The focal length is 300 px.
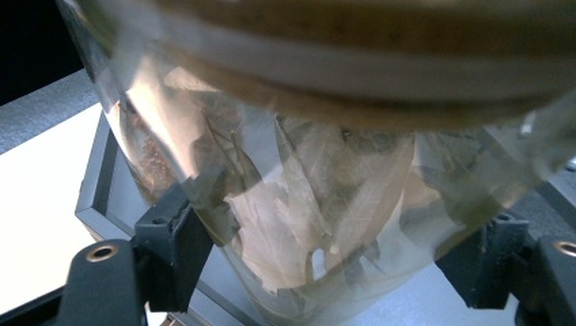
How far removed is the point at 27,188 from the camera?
35.2cm

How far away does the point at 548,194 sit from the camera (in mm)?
225

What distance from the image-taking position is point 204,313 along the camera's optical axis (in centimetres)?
15.2

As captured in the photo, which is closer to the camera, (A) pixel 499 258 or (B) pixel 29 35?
(A) pixel 499 258

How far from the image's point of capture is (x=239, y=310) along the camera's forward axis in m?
0.171

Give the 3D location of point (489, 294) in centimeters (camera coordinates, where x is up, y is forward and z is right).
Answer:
(-3.4, 7.6, 5.2)

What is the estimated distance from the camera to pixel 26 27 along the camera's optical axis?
115.3 cm

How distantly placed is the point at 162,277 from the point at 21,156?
1.444 ft

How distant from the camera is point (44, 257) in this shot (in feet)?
0.994

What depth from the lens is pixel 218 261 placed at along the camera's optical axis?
19.0cm

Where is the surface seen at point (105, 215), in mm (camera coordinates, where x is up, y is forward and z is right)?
(-35, 198, -123)

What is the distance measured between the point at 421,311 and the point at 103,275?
7.36 inches

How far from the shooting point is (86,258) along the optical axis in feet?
0.204

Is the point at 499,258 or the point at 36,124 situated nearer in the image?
the point at 499,258

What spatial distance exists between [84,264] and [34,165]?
0.421 m

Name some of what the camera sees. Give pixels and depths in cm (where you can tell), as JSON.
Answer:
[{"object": "jar", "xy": [306, 204]}, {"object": "tray floor", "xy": [122, 197], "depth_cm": 21.3}]

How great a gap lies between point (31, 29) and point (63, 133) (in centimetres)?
114.2

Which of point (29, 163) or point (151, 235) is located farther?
point (29, 163)
